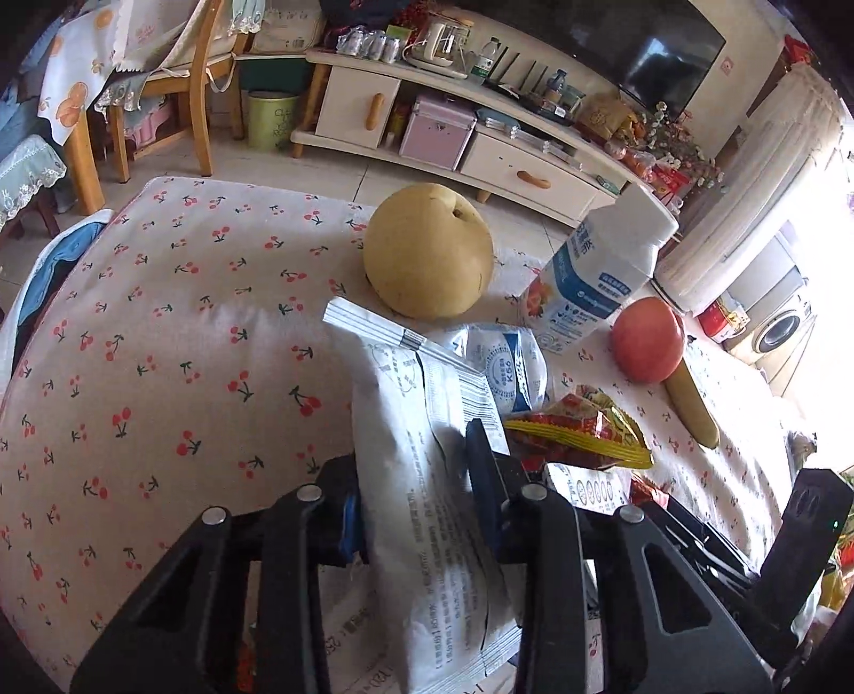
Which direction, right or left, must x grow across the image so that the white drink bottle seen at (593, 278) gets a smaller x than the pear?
Left
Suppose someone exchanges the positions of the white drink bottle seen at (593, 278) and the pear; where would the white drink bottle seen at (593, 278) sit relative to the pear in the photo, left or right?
Left
